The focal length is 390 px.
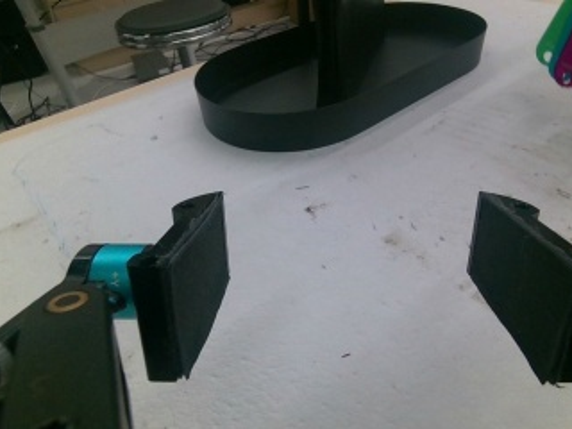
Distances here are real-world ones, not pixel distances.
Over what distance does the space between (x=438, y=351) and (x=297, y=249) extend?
8.4 centimetres

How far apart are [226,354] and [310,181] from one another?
0.399ft

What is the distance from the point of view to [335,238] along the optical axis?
20.7cm

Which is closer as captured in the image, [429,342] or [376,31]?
[429,342]

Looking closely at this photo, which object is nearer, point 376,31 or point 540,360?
point 540,360

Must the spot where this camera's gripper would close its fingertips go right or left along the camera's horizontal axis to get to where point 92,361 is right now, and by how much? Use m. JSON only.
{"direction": "left", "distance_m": 0.046}

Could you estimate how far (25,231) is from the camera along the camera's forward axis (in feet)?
0.798

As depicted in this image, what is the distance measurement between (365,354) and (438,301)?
43 millimetres

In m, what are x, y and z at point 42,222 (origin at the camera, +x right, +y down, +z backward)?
(-0.149, 0.005, -0.248)

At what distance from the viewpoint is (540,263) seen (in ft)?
0.247

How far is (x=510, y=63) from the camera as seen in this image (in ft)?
1.137

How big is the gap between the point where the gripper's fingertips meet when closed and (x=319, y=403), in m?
0.071

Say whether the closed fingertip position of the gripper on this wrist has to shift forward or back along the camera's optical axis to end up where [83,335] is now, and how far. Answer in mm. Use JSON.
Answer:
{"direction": "back", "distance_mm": 49}

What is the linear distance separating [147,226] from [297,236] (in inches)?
3.54

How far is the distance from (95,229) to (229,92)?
18.1 centimetres

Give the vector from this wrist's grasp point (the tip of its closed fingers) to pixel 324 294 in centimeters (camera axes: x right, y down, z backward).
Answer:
(0.0, 3.0, -6.8)

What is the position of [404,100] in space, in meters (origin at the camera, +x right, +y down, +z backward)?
(0.094, -0.089, -0.299)

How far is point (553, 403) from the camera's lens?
0.433 ft

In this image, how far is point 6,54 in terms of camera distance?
206.6 centimetres

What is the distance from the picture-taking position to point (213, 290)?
0.331 ft

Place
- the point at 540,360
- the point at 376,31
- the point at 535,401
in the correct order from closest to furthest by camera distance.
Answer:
the point at 540,360
the point at 535,401
the point at 376,31

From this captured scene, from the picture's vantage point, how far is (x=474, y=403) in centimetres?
13.6

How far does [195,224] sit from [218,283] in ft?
0.076

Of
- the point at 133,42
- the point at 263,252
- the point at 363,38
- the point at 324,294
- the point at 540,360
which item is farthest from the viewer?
the point at 133,42

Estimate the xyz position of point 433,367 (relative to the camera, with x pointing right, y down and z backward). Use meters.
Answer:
(0.058, 0.060, -0.148)

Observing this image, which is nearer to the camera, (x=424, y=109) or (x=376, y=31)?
(x=424, y=109)

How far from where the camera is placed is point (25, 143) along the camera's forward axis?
1.085 ft
